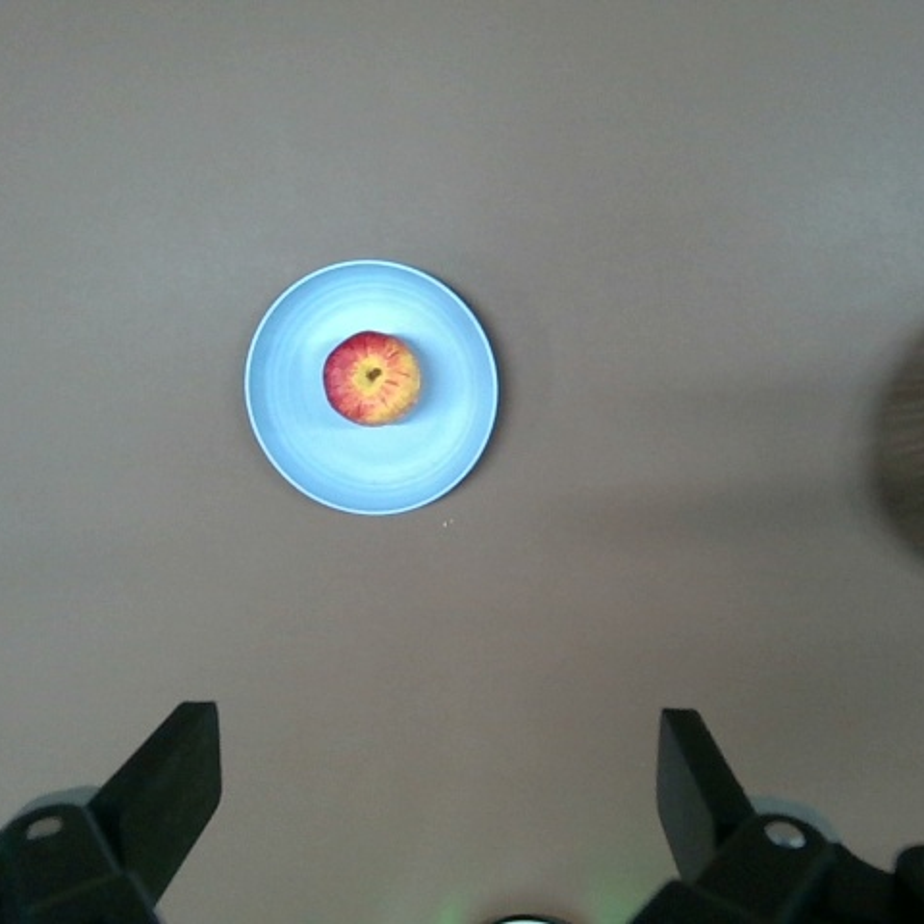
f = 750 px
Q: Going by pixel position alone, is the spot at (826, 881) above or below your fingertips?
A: below
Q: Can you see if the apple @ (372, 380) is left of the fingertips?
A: yes
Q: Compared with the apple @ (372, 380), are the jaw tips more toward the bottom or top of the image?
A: bottom
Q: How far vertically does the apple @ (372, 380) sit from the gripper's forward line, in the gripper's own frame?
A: 3.7 inches up
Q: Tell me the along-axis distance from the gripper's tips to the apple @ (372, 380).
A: 15.5 inches
